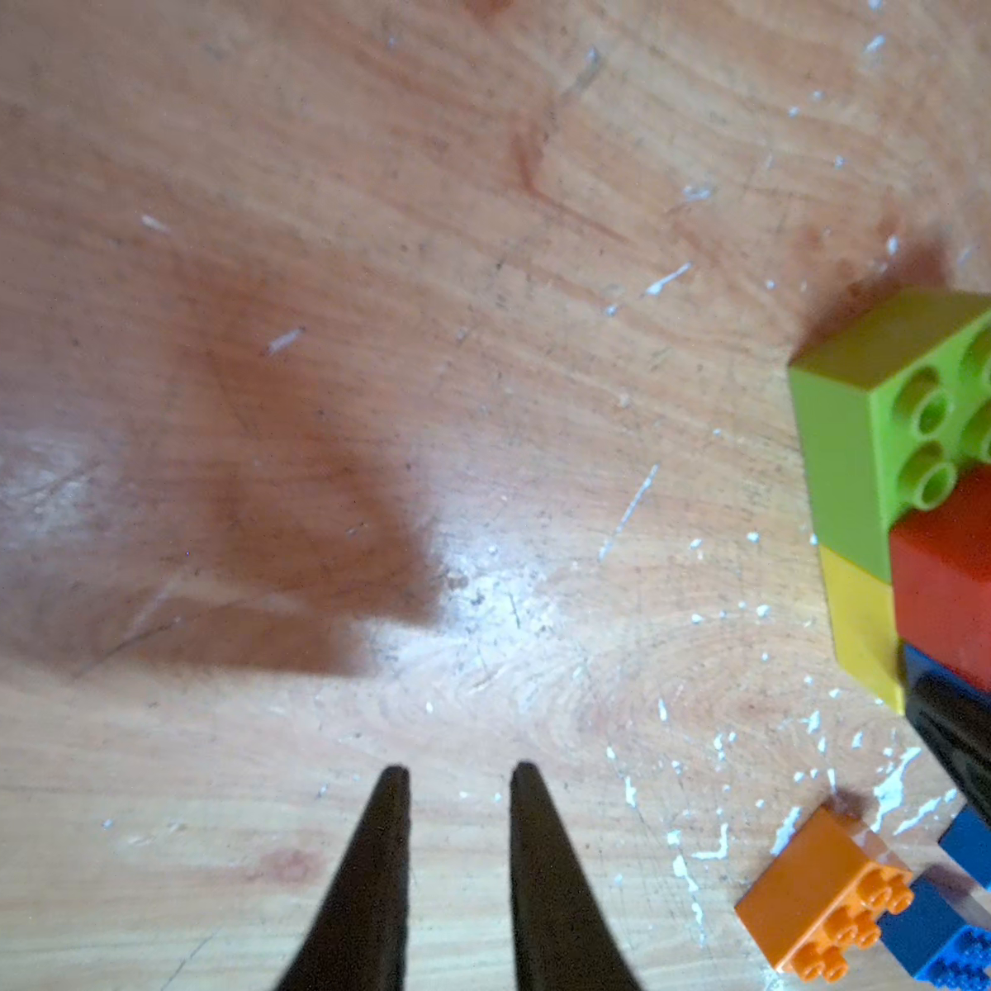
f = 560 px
Is the yellow studded plastic brick at pixel (860, 596) to the right of the fingers? -> yes
To head to the blue two-by-four plastic brick at pixel (942, 937), should the yellow studded plastic brick at pixel (860, 596) move down or up in the image? -> down
On screen, relative to the lime-green studded plastic brick at pixel (898, 390), is the blue two-by-four plastic brick at pixel (942, 937) up or down? -> down
Is the blue two-by-four plastic brick at pixel (942, 937) farther from the camera or closer to it than the lime-green studded plastic brick at pixel (898, 390)? -> farther
Could you check whether the blue two-by-four plastic brick at pixel (942, 937) is right or left of the gripper in this image? -> right
Measured from the camera, is the blue two-by-four plastic brick at pixel (942, 937) farther or closer than the yellow studded plastic brick at pixel (860, 596)? -> farther
In the camera image, which side of the lime-green studded plastic brick at pixel (898, 390) is the gripper on: left or right? -> left
